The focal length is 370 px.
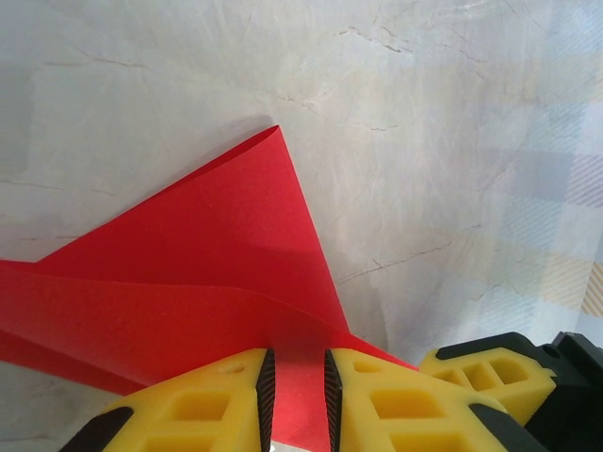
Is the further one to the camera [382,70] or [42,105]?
[382,70]

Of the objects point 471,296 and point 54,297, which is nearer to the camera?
point 54,297

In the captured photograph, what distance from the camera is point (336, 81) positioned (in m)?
0.111

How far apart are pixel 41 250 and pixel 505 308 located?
0.994 ft

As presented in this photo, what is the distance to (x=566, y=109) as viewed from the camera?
0.286m

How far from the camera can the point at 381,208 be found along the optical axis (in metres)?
0.140

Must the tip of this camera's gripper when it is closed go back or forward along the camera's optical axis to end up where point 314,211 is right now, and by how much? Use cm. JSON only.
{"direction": "forward", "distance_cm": 2.3}

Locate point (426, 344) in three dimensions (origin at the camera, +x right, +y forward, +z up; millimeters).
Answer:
(69, 194, -62)

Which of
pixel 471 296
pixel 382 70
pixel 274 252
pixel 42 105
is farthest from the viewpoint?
pixel 471 296

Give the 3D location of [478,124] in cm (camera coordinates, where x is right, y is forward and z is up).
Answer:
(9.1, 18.3, 5.1)

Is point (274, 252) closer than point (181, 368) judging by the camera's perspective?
No

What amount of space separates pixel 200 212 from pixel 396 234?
0.091m

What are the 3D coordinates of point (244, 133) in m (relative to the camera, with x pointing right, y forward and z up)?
(-0.013, 0.093, 0.024)

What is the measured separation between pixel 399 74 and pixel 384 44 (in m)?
0.013

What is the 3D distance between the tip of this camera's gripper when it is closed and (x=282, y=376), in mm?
9

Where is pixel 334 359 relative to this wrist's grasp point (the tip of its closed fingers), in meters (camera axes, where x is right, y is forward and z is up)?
(0.008, -0.011, 0.006)

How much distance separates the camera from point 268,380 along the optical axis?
0.277ft

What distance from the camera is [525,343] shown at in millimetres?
144

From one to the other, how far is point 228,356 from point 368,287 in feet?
0.248

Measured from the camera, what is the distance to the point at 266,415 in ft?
0.274

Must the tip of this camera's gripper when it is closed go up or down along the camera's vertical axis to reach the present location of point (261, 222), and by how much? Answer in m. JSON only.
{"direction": "up", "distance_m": 0.036}

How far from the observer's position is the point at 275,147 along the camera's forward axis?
0.097 m

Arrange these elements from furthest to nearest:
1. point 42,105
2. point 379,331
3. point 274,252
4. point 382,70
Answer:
point 379,331
point 382,70
point 274,252
point 42,105

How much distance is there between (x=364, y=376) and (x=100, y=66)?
78mm

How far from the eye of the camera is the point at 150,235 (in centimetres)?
7.9

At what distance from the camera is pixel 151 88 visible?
0.075 m
